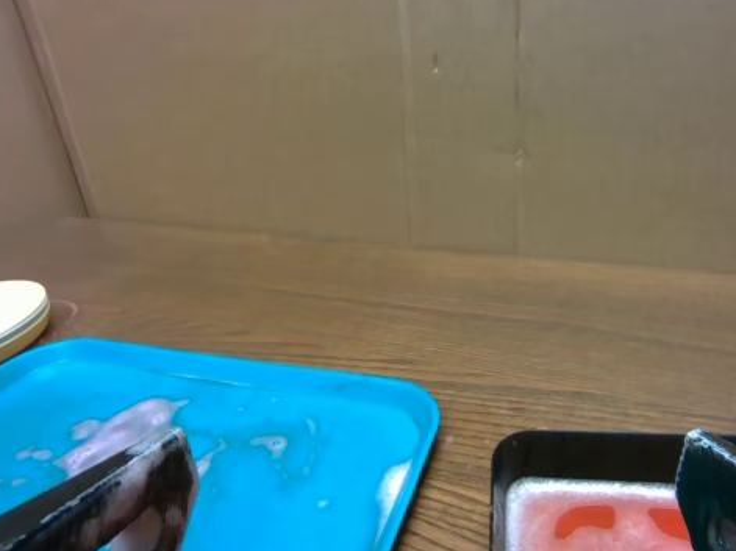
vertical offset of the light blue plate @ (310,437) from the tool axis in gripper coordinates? down: 192 mm
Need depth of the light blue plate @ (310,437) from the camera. approximately 367 mm
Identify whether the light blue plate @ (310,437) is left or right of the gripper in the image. left
